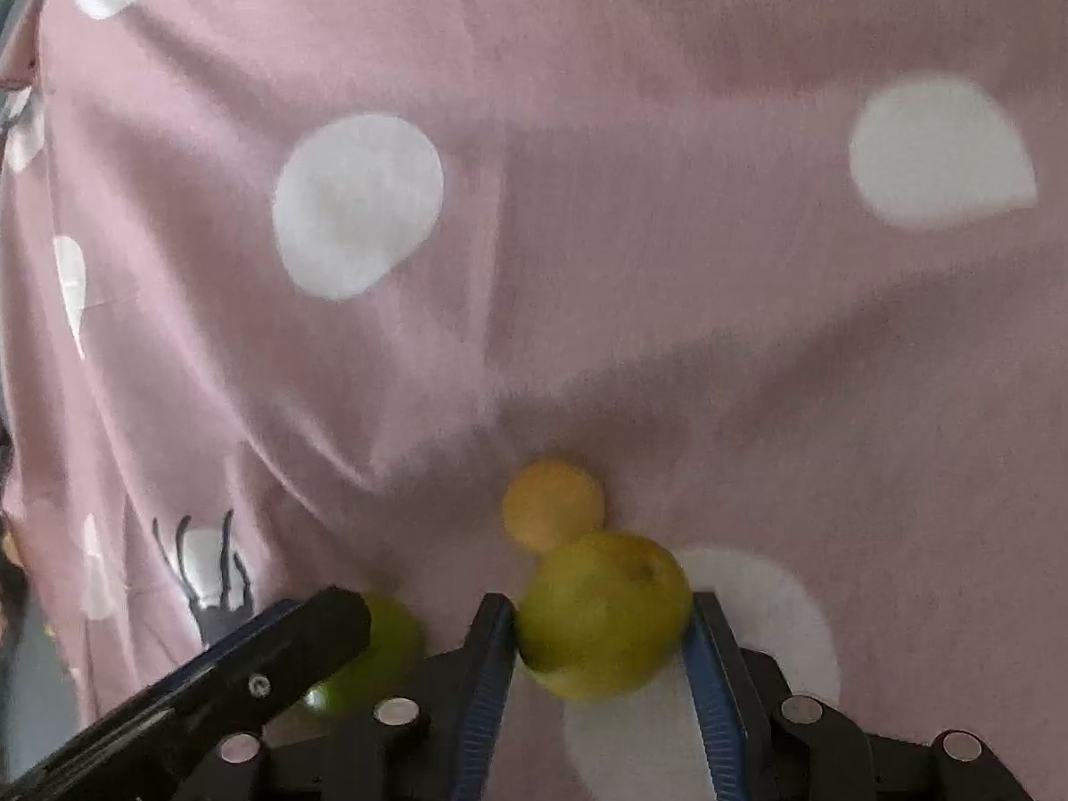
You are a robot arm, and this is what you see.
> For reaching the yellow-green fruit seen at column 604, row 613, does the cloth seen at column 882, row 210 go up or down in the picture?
down
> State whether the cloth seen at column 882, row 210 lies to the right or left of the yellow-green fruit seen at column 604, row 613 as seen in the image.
right
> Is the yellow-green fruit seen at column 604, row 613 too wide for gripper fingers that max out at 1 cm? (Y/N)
Y
